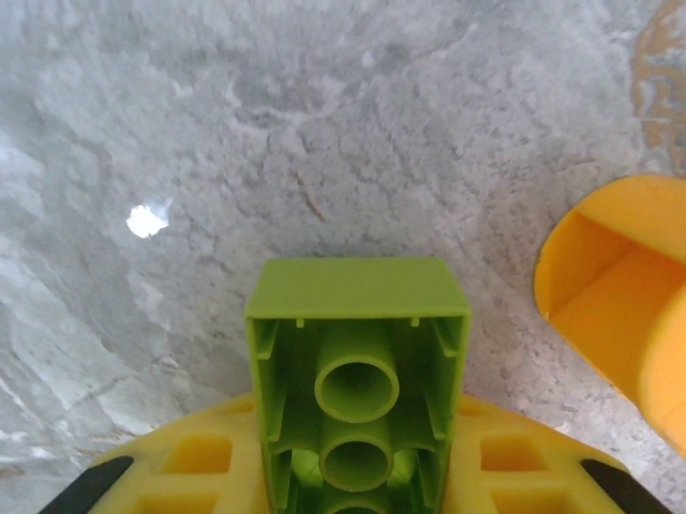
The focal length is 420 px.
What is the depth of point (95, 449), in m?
0.095
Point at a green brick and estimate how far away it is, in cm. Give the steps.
Pixel: (358, 339)
Opposite edges: (254, 385), (459, 385)
Span in the image = 459 - 254 = 205 px
Actual span ≈ 3.0 cm
Depth = focal length · actual span / span in the image = 420 · 3.0 / 205 = 6.1 cm
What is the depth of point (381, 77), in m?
0.070
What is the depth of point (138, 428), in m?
0.093
